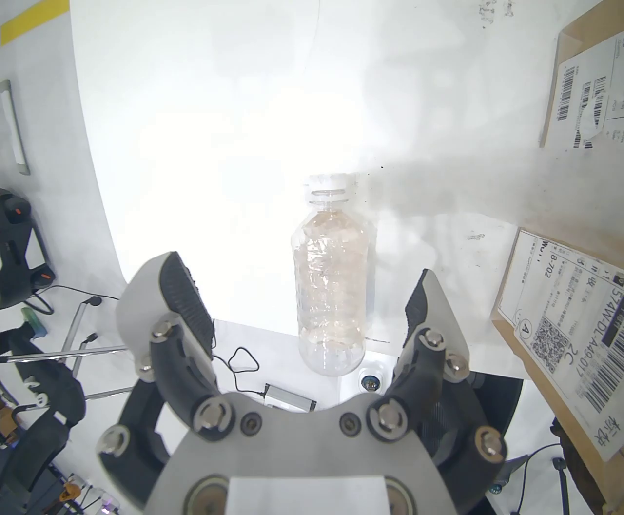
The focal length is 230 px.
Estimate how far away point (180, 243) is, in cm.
28.5
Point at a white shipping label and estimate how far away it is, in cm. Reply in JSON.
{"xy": [551, 272], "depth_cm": 15.7}
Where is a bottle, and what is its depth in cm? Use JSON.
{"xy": [330, 244], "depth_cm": 19.1}
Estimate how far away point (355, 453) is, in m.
0.051
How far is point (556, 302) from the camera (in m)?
0.148
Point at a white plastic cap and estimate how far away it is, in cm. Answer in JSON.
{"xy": [343, 181], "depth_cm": 19.8}
